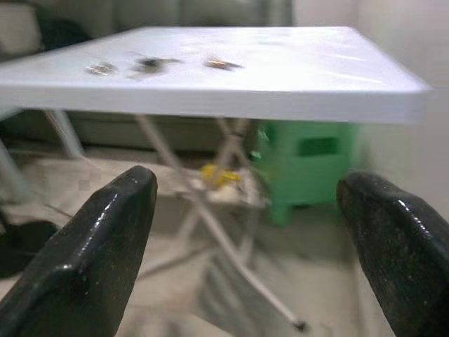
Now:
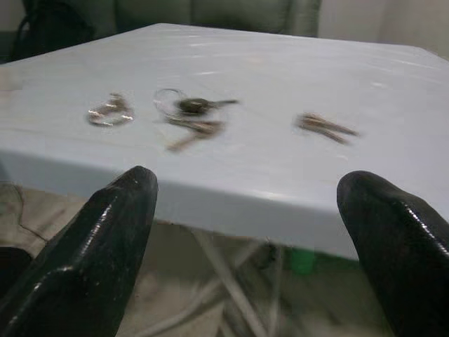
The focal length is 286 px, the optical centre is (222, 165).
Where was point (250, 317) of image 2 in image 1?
[223, 237]
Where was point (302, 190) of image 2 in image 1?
[195, 86]
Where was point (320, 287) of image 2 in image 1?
[293, 234]
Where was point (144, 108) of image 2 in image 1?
[124, 66]
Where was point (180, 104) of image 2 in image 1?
[145, 63]
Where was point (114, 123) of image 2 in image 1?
[106, 72]
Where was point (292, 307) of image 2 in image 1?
[269, 249]
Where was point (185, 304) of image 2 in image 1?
[181, 251]
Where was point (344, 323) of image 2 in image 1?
[311, 257]
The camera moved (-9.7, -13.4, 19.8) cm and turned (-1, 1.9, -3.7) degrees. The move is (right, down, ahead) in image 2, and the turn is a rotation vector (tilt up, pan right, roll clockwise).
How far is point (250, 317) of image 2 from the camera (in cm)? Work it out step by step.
Same point in image 1: (223, 237)
Lens distortion: small
Corrected for the turn = (223, 237) rotated by (1, -1.9, 3.7) degrees = (209, 231)
Shift in y = 231 - 317 = -86 px
Pixels from centre = 231 - 165 = 66 px
Depth = (focal length * move down - pixels from centre * move ahead) / shift = (286 * (-13.4) - 66 * 19.8) / (-86) = (-3832.4 - 1306.8) / (-86) = -5139.2 / (-86) = 59.8 cm
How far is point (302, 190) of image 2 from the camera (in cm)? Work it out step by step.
Same point in image 1: (195, 86)
Lens distortion: small
Corrected for the turn = (195, 86) rotated by (1, -1.9, 3.7) degrees = (191, 78)
Shift in y = 78 - 190 = -112 px
Pixels from centre = 78 - 165 = -87 px
Depth = (focal length * move down - pixels from centre * move ahead) / shift = (286 * (-13.4) - (-87) * 19.8) / (-112) = (-3832.4 - (-1722.6)) / (-112) = -2109.8 / (-112) = 18.8 cm
